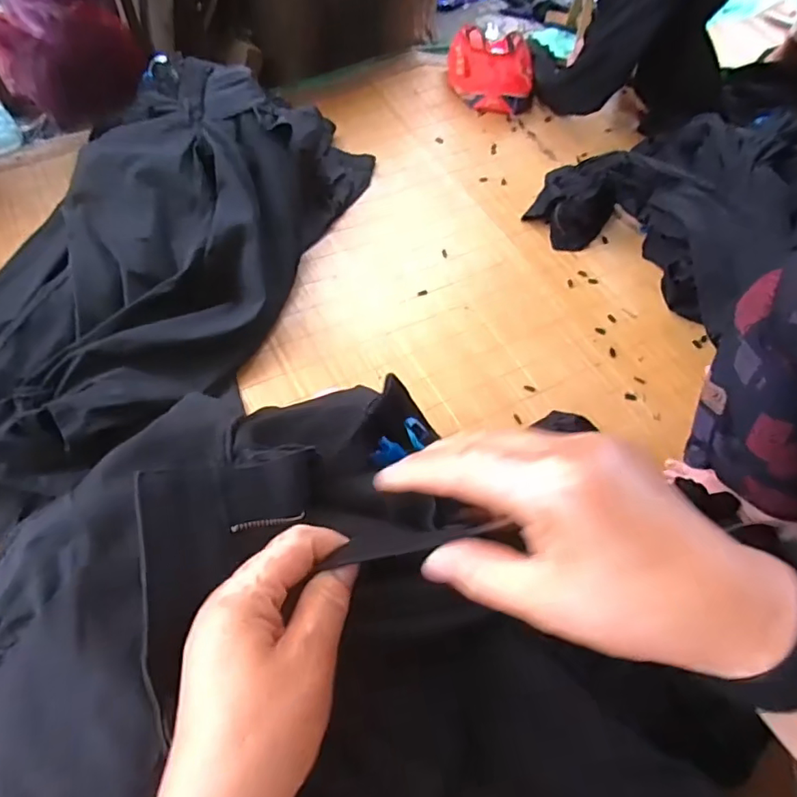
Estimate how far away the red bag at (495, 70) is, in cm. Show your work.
Edge pixels: (478, 26), (479, 112)
Real span ≈ 22.6 cm
Apparent span = sqrt((479 - 478)^2 + (112 - 26)^2) = 86 px
Focal length ≈ 530 px
Depth = focal length * real span / apparent span = 530 * 22.6 / 86 = 139.3 cm
